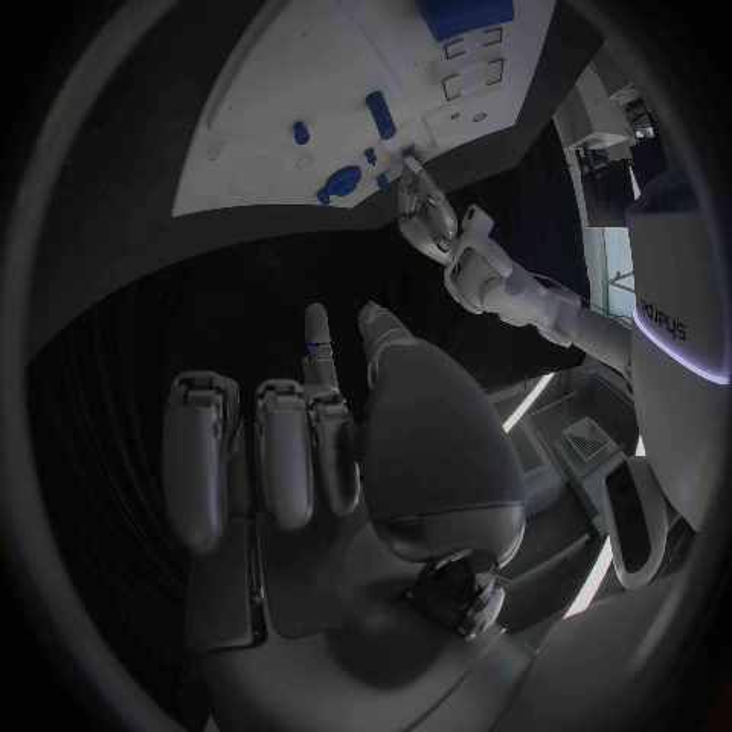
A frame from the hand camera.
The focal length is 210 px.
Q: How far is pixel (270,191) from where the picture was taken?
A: That's 22.6 cm.
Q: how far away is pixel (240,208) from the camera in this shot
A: I'd estimate 22.9 cm.
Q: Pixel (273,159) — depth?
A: Pixel (273,159) sits about 17.1 cm away.
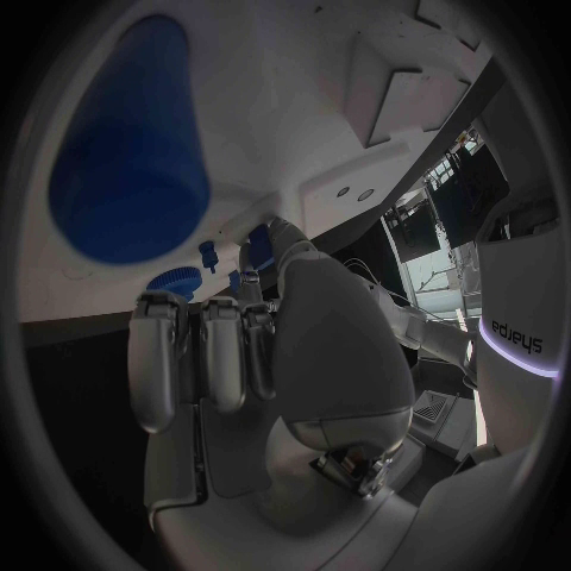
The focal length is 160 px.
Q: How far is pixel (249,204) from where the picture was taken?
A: That's 10.9 cm.
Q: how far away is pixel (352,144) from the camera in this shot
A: I'd estimate 8.9 cm.
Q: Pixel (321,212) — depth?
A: Pixel (321,212) sits about 16.5 cm away.
